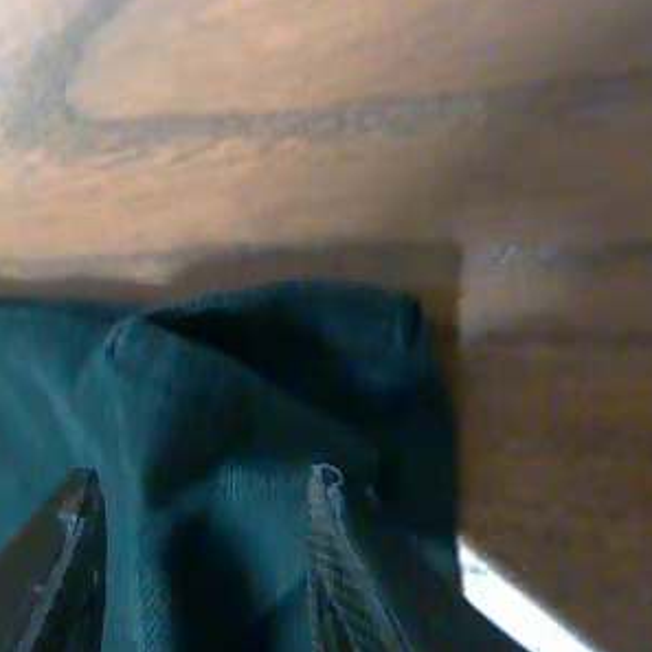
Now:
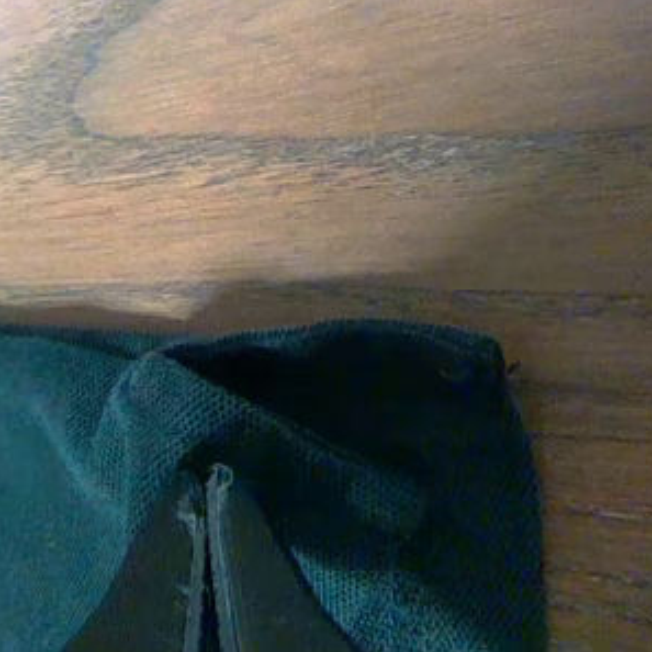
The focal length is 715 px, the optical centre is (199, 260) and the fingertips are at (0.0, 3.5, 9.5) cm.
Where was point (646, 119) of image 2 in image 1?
[529, 79]
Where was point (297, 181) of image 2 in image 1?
[247, 153]
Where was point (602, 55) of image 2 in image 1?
[492, 22]
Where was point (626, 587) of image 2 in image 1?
[525, 510]
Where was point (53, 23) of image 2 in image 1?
[46, 20]
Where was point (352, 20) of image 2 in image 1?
[287, 4]
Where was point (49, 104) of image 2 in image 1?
[46, 94]
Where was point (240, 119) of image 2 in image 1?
[199, 99]
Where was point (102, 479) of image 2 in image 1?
[95, 430]
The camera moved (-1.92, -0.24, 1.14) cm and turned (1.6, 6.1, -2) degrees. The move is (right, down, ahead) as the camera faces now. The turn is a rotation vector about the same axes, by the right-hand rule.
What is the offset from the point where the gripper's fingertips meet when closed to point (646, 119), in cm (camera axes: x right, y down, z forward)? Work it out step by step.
Same point in image 1: (529, 79)
Lens distortion: small
Without the rotation = (529, 79) rotated by (-1.6, -6.1, 2) degrees = (444, 117)
Shift in x = 444 - 646 = -202 px
Pixels from centre = 444 - 199 = 245 px
Depth = (focal length * move right - pixels from centre * move ahead) / shift = (715 * (-1.92) - 245 * 1.14) / (-202) = (-1372.8 - 279.3) / (-202) = -1652.1 / (-202) = 8.2 cm
Right of the camera = (x - centre x) * depth / focal length = (646 - 199) * 8.2 / 715 = 5.1 cm
Down from the camera = (y - centre y) * depth / focal length = (119 - 260) * 8.2 / 715 = -1.6 cm
From the fingertips = (right, down, depth) - fingertips = (5.1, -1.6, 8.2) - (0.0, 3.5, 9.5) = (5.1, -5.1, -1.3) cm
Between the fingers? no
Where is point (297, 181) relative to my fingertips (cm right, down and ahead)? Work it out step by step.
Same point in image 1: (247, 153)
Lens distortion: small
Without the rotation = (247, 153) rotated by (-1.6, -6.1, 2) degrees = (174, 174)
Shift in x = 174 - 297 = -123 px
Pixels from centre = 174 - 199 = -25 px
Depth = (focal length * move right - pixels from centre * move ahead) / shift = (715 * (-1.92) - (-25) * 1.14) / (-123) = (-1372.8 - (-28.5)) / (-123) = -1344.3 / (-123) = 10.9 cm
Right of the camera = (x - centre x) * depth / focal length = (297 - 199) * 10.9 / 715 = 1.5 cm
Down from the camera = (y - centre y) * depth / focal length = (181 - 260) * 10.9 / 715 = -1.2 cm
From the fingertips = (right, down, depth) - fingertips = (1.5, -1.2, 10.9) - (0.0, 3.5, 9.5) = (1.5, -4.7, 1.4) cm
Between the fingers? no
